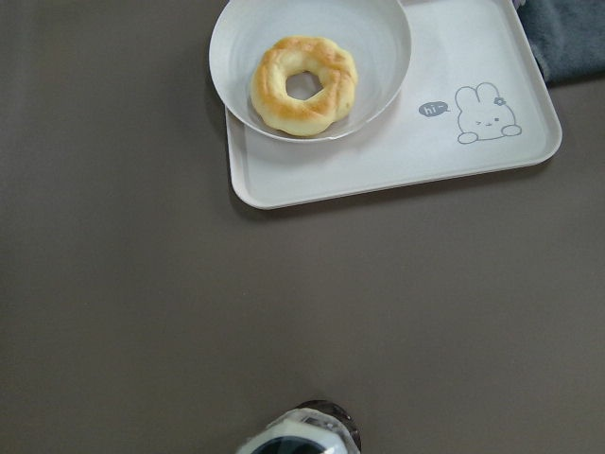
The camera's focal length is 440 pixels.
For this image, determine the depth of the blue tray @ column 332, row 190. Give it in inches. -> This photo doesn't show any blue tray.
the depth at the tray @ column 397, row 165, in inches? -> Looks like 16.2 inches.
